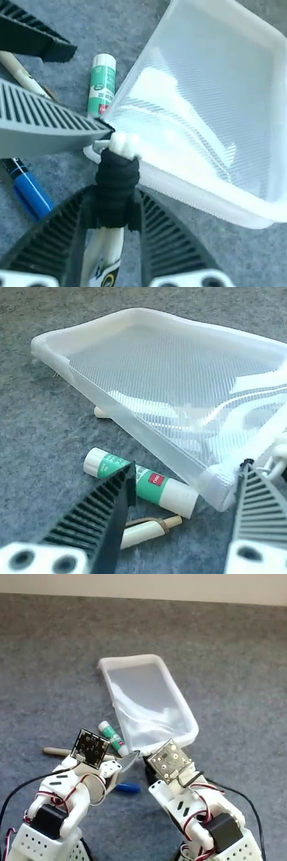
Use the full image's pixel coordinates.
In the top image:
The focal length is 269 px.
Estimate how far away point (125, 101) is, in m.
0.206
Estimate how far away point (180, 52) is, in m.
0.246
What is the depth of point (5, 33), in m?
0.121
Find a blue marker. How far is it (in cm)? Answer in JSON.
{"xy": [27, 191], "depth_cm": 16.9}
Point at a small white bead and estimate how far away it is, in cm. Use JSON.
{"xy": [121, 144], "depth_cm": 10.7}
